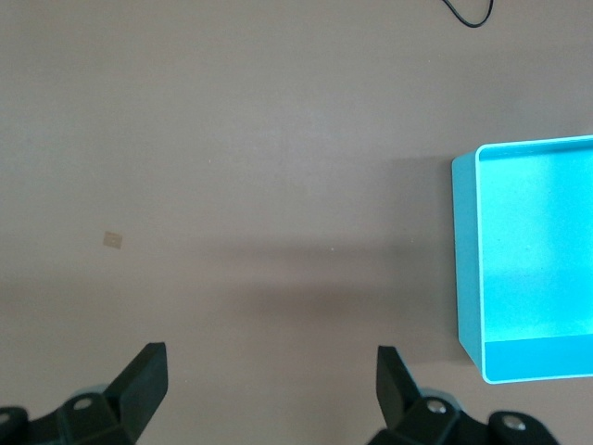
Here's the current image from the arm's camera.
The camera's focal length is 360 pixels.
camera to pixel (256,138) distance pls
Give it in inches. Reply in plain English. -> Measured from the camera, pixel (256,138) is 21.7 in away.
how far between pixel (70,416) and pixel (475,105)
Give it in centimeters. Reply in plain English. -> Pixel (475,105) lies at a distance from pixel (70,416) of about 59.6 cm.
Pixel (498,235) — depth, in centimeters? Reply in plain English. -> The estimated depth of pixel (498,235) from the camera is 55.4 cm.
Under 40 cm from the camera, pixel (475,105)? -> Nope
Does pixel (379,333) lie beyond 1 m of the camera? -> Nope
